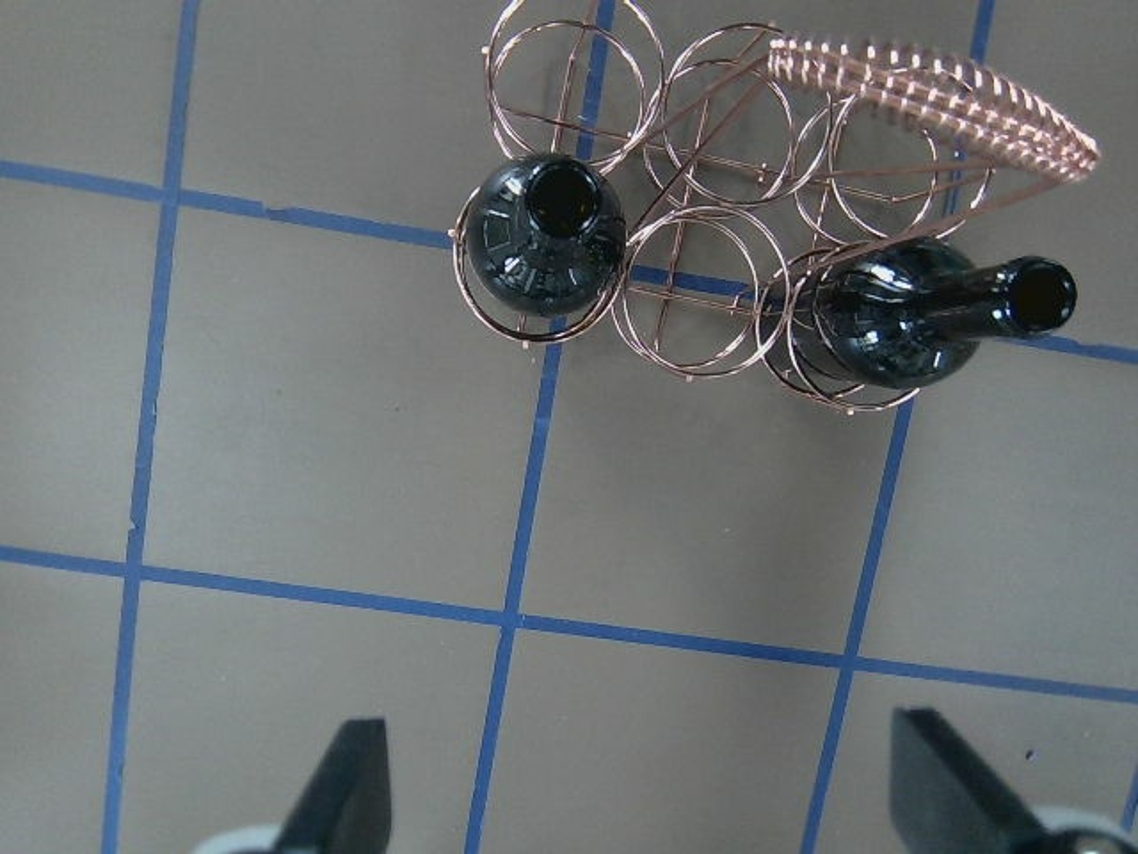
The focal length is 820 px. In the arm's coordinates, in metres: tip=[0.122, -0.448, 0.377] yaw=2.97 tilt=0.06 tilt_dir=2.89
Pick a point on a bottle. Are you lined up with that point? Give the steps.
Bottle: at (546, 221)
Going straight down, the gripper lands at: (557, 460)
Error right in the picture ≈ -0.012 m
Error up in the picture ≈ 0.115 m
Picture right, in the arm's axes = (cos(yaw), sin(yaw)) = (cos(2.97), sin(2.97)) = (-0.985, 0.171)
Picture up, in the arm's axes = (-sin(yaw), cos(yaw)) = (-0.171, -0.985)
Move = error right × picture right + error up × picture up = -0.012 × (-0.985, 0.171) + 0.115 × (-0.171, -0.985) = (-0.008, -0.115) m
Goal = tip + move = (0.122, -0.448) + (-0.008, -0.115) = (0.114, -0.563) m
Length of the move = √((-0.008)² + (-0.115)²) = 0.115 m
Lined up (within 0.02 m)? 0.115 ≥ 0.02, so no
